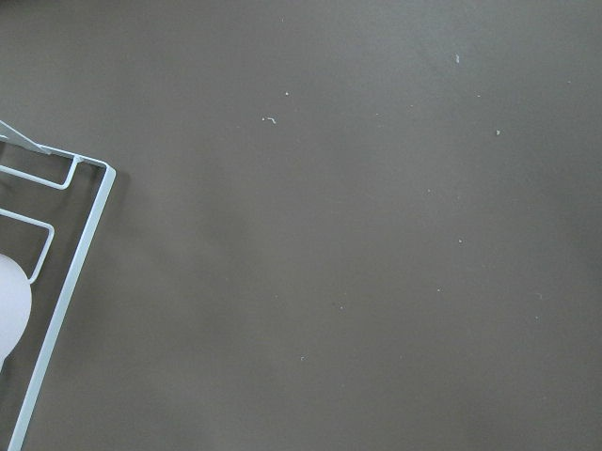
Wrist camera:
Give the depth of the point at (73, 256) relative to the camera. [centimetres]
32.7 cm
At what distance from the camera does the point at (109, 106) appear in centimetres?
35.2 cm
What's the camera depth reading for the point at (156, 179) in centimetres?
34.2 cm
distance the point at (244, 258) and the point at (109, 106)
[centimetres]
16.6 cm
